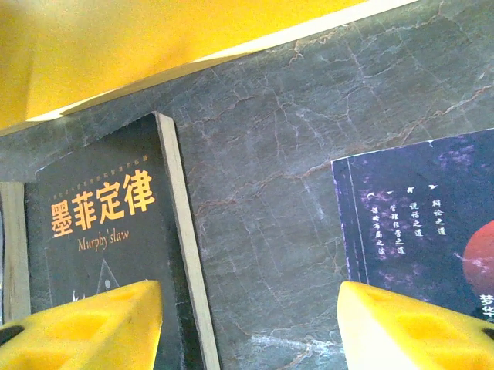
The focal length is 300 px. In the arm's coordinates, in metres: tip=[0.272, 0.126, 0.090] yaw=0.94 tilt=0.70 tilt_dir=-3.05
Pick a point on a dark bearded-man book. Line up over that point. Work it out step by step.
Dark bearded-man book: pixel (424, 216)
Going straight down, the gripper lands at: (319, 255)
Error right in the picture ≈ 0.049 m
Error up in the picture ≈ 0.023 m
Picture right, in the arm's axes = (cos(yaw), sin(yaw)) = (cos(0.94), sin(0.94)) = (0.590, 0.808)
Picture up, in the arm's axes = (-sin(yaw), cos(yaw)) = (-0.808, 0.590)
Move = error right · picture right + error up · picture up = 0.049 · (0.590, 0.808) + 0.023 · (-0.808, 0.590) = (0.010, 0.053) m
Target = tip + move = (0.272, 0.126) + (0.010, 0.053) = (0.282, 0.179) m
Distance to move = √(0.010² + 0.053²) = 0.054 m
Lined up already (within 0.02 m)? 0.054 ≥ 0.02, so no
